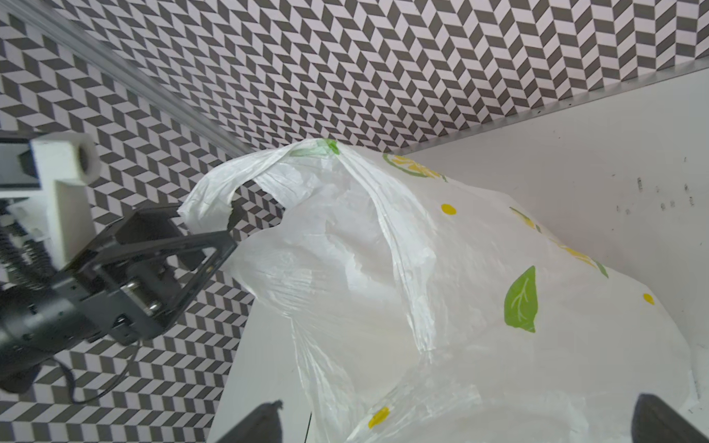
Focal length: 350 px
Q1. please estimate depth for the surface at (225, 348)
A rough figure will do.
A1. around 0.90 metres

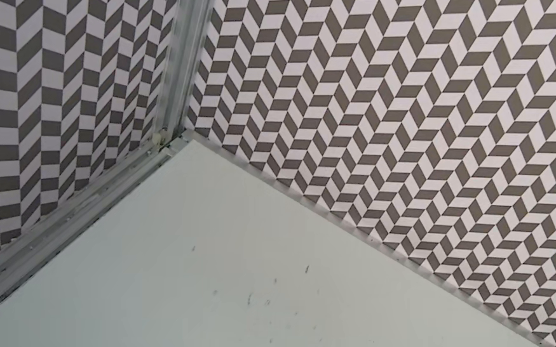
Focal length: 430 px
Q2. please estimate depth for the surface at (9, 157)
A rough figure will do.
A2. around 0.47 metres

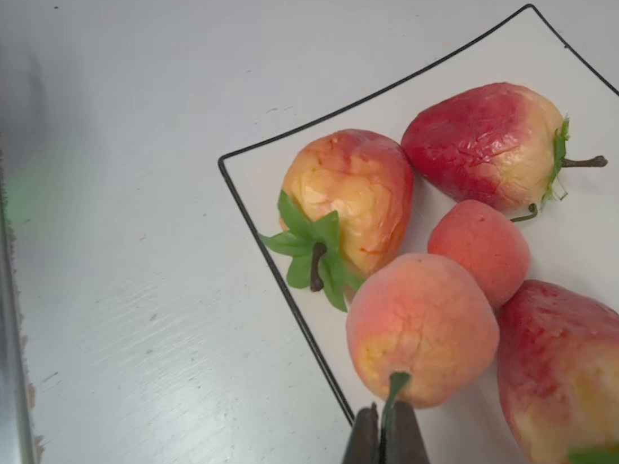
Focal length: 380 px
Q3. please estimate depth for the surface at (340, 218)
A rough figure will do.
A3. around 0.15 metres

